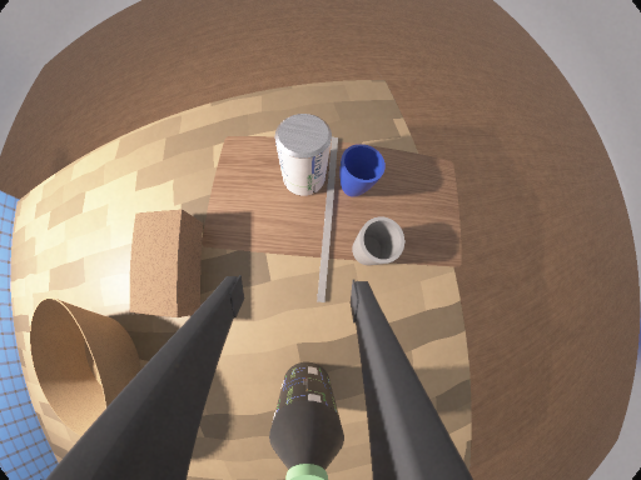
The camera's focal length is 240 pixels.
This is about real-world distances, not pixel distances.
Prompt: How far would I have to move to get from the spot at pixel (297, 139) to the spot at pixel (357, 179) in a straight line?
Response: 0.090 meters

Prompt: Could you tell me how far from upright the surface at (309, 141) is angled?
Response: 90°

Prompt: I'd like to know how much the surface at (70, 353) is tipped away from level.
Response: 75°

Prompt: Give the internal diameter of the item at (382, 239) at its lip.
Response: 0.048 meters

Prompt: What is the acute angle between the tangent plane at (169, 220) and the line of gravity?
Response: 90°

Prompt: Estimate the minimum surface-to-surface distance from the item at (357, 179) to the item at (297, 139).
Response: 0.017 meters

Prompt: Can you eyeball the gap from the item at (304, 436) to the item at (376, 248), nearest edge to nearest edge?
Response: 0.158 meters

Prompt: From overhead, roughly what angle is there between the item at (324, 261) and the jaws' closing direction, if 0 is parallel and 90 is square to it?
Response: 86°

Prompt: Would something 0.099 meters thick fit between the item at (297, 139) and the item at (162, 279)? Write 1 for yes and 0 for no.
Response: 1

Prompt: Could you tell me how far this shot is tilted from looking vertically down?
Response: 12°

